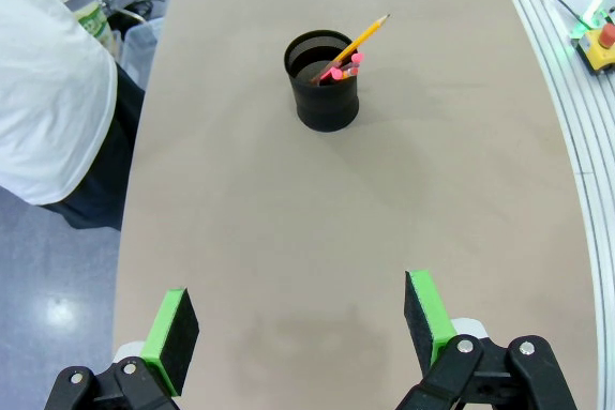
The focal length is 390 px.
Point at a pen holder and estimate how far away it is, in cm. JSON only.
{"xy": [326, 106], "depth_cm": 43.7}
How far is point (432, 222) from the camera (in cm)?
43.0
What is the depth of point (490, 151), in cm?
44.8
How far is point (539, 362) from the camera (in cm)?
7.9
